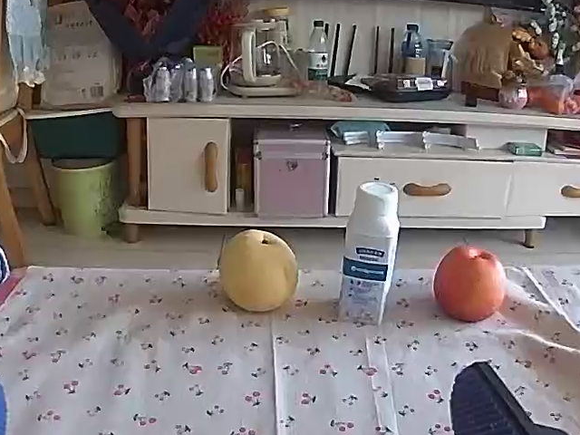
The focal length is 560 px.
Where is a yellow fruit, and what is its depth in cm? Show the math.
Pixel: (258, 261)
Edge pixels: (259, 229), (259, 312)
Size in the image = 312 − 229 = 83 px
Actual size ≈ 8.3 cm
Distance from the camera = focal length × actual size / size in the image = 560 × 8.3 / 83 = 56.0 cm
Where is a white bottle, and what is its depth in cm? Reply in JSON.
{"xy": [369, 261], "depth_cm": 51.4}
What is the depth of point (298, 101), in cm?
157.3
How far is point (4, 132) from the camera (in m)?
1.55
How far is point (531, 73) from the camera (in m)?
1.58
